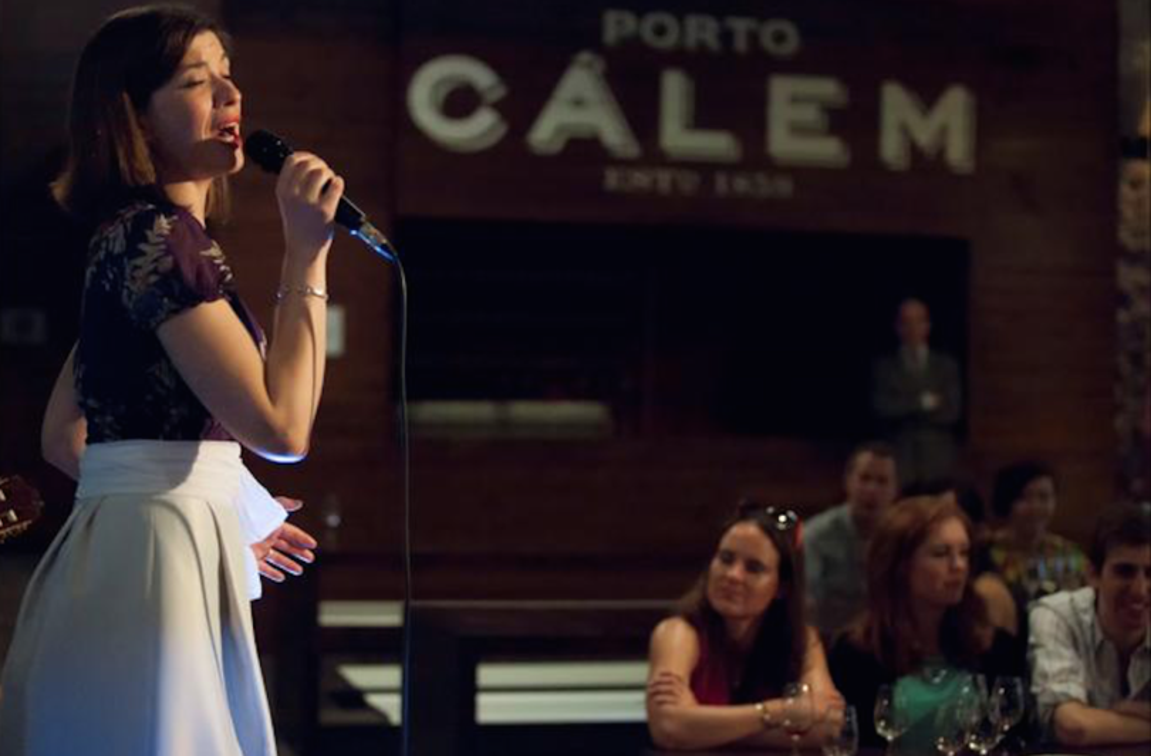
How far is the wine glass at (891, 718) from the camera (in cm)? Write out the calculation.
Endpoints: (878, 690), (893, 752)
Real size ≈ 10.3 cm
Size in the image = sqrt((893 - 878)^2 + (752 - 690)^2) = 64 px
Focal length ≈ 3160 px
Distance from the camera = focal length * real size / size in the image = 3160 * 10.3 / 64 = 508.6 cm
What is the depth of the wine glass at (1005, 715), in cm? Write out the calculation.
Endpoints: (998, 676), (1002, 740)
Real size ≈ 10.3 cm
Size in the image = sqrt((1002 - 998)^2 + (740 - 676)^2) = 64 px
Distance from the camera = focal length * real size / size in the image = 3160 * 10.3 / 64 = 508.6 cm
